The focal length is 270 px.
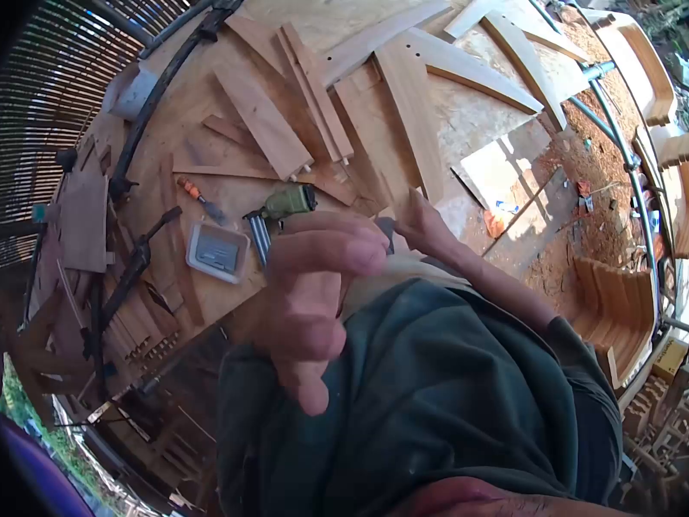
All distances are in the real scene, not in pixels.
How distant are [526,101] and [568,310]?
5.329 ft

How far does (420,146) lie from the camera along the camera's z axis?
1.685 feet

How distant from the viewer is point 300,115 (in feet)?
1.778

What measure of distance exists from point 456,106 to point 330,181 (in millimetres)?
359

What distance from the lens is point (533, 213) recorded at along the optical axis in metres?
1.320

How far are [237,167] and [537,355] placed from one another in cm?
65.3

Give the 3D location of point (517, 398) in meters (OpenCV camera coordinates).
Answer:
(0.135, 0.115, 0.157)

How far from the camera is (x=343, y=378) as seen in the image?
0.228 metres

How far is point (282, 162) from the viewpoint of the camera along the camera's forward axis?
20.17 inches

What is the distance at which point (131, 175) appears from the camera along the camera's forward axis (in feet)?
1.873

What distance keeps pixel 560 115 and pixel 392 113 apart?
0.491m

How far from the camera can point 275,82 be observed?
524mm

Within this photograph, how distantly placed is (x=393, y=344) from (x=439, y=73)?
0.611 metres

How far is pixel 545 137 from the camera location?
1233 mm

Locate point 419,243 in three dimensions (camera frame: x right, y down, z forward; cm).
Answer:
(13.0, -2.7, 44.9)

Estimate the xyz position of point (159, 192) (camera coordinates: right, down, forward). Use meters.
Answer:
(-0.505, -0.170, 0.571)

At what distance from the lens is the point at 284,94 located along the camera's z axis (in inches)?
21.01
